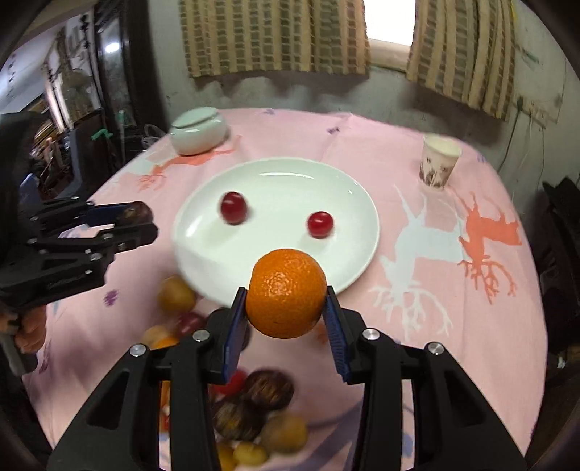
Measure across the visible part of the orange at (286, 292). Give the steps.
Actual size ~ 4.7 cm
Opposite edges: (276, 338), (297, 250)
Size in the image = sqrt((297 - 276)**2 + (338 - 250)**2) = 90 px
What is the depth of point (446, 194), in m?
0.311
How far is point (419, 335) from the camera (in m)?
0.184
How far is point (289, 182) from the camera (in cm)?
34.0
